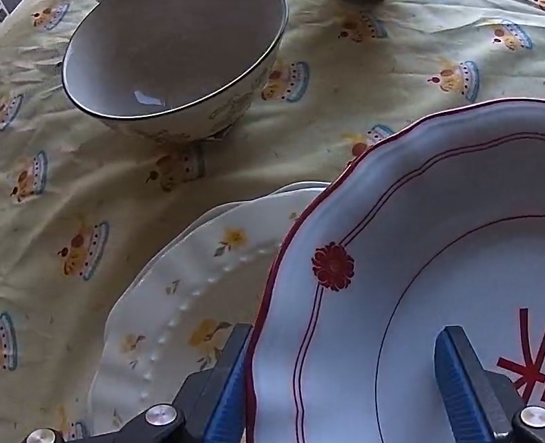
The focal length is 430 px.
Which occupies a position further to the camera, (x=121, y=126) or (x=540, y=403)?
(x=121, y=126)

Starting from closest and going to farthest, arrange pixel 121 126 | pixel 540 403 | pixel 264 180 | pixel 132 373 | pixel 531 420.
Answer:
pixel 531 420 → pixel 540 403 → pixel 132 373 → pixel 121 126 → pixel 264 180

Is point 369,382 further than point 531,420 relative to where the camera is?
Yes

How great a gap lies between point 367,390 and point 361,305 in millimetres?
25

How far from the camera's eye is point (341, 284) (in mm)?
115

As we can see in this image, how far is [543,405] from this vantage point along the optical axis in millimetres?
106

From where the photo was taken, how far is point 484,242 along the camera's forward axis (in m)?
0.13

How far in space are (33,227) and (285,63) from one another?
0.660 ft

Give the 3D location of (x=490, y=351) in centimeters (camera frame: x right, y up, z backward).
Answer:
(6.7, -4.1, -11.6)

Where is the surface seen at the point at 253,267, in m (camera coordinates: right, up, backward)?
(-0.008, -0.019, -0.179)

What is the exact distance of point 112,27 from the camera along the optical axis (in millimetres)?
228

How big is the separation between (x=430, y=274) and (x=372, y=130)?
0.14 meters

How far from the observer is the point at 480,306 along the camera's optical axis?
0.12 m

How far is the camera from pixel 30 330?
0.22 meters

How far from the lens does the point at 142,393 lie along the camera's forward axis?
164 mm

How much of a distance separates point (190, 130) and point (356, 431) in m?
0.16

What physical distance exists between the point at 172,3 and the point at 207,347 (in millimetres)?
201

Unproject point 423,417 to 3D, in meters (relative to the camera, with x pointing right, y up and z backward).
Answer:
(0.044, -0.060, -0.113)

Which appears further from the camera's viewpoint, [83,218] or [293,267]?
[83,218]

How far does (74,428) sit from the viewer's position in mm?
193

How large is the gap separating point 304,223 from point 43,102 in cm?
27.7

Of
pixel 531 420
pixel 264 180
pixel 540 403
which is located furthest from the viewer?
pixel 264 180

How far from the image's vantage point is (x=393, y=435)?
0.361ft
